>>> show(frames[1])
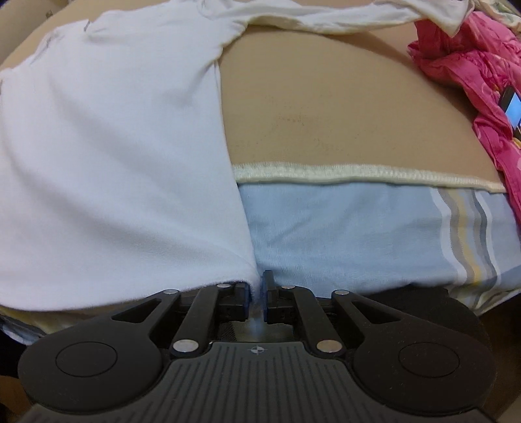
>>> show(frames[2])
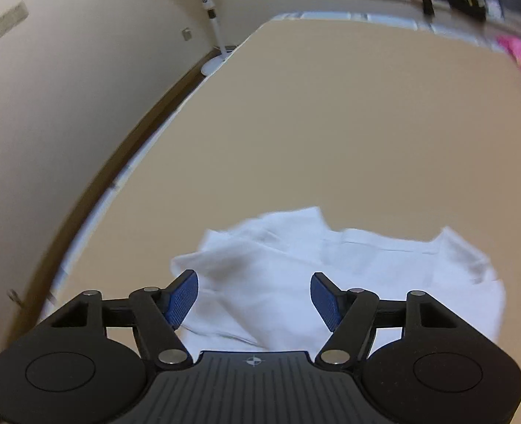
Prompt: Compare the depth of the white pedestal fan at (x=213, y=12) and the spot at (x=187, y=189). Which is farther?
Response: I think the white pedestal fan at (x=213, y=12).

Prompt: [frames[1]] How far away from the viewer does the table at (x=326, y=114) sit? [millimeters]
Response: Somewhere near 229 mm.

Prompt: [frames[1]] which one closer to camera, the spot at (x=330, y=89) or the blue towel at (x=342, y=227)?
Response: the blue towel at (x=342, y=227)

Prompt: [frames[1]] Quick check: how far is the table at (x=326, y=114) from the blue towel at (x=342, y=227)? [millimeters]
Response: roughly 125 mm

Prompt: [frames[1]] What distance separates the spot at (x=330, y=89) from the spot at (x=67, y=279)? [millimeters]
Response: Somewhere around 322 mm.

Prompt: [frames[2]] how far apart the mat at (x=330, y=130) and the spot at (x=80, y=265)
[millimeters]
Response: Estimated: 578 mm.

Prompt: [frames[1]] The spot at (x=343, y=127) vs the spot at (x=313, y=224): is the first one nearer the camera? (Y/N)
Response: N

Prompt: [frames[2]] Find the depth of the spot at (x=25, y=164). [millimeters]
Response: 1004 mm, roughly.

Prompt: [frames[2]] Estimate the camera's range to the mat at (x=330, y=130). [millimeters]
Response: The depth is 527 mm.

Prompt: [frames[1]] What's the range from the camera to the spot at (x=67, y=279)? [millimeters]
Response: It's roughly 136 mm from the lens.

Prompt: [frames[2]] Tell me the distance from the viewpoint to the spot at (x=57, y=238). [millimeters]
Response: The depth is 1271 mm.

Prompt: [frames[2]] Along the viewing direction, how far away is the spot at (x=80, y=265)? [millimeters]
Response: That's 460 mm.

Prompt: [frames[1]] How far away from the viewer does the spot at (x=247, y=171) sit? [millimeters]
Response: The camera is 193 mm from the spot at (x=247, y=171).

